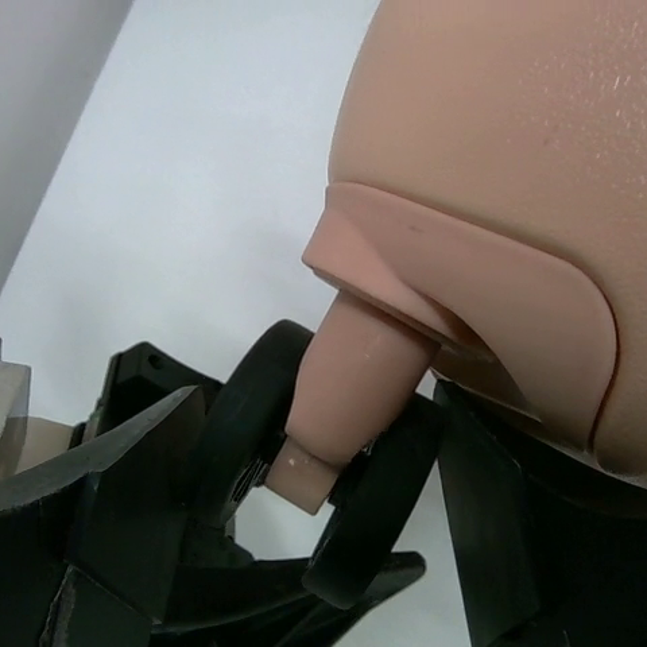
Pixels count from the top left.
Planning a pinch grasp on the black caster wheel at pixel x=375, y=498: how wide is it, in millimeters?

17

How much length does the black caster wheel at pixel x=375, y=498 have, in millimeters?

48

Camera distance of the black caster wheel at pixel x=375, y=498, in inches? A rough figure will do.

4

